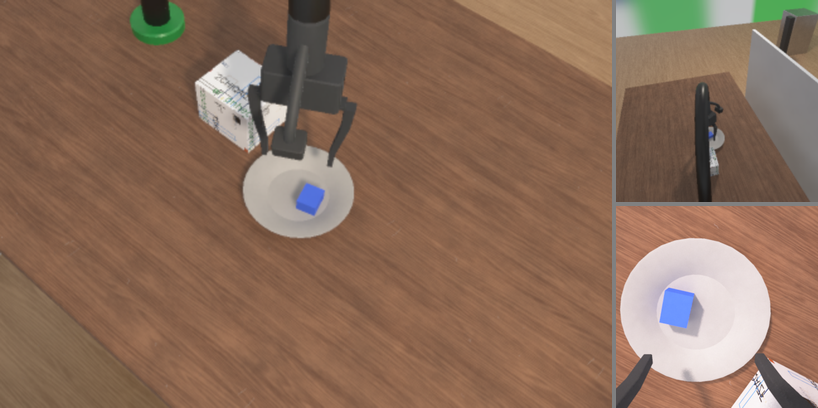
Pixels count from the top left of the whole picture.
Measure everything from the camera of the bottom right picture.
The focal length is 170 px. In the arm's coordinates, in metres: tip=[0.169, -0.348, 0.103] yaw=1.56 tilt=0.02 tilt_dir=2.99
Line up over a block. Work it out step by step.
Block: pixel (676, 307)
Spot straight below the gripper: (702, 330)
Error right in the image ≈ -0.026 m
Error up in the image ≈ 0.034 m
Image right, in the arm's axes = (cos(yaw), sin(yaw)) = (cos(1.56), sin(1.56)) = (0.011, 1.000)
Image up, in the arm's axes = (-sin(yaw), cos(yaw)) = (-1.000, 0.011)
Move = error right × image right + error up × image up = -0.026 × (0.011, 1.000) + 0.034 × (-1.000, 0.011) = (-0.034, -0.026) m
New position = tip + move = (0.169, -0.348) + (-0.034, -0.026) = (0.135, -0.374) m
Length of the move = √((-0.034)² + (-0.026)²) = 0.043 m
Lined up already (within 0.02 m)? 0.043 ≥ 0.02, so no
